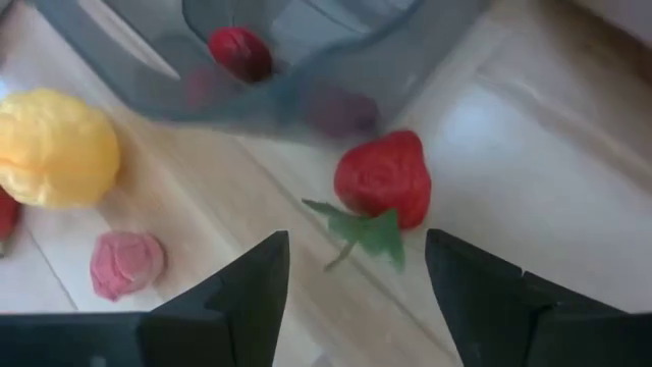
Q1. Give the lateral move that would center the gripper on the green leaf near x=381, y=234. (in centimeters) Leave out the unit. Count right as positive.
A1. +0.8

